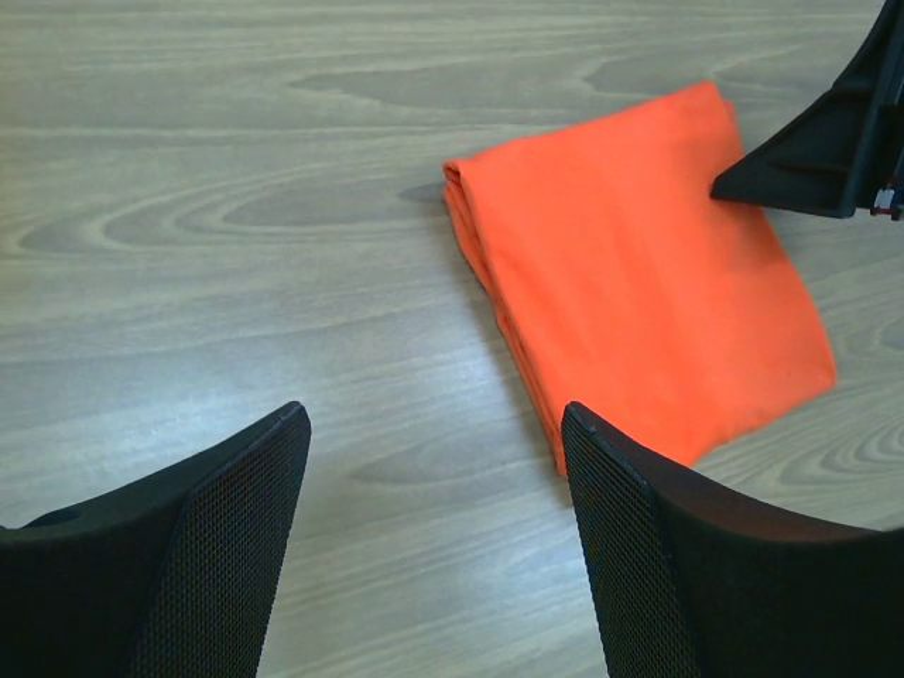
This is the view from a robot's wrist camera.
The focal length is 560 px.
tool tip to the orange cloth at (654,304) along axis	144 mm
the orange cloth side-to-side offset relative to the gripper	123 mm right
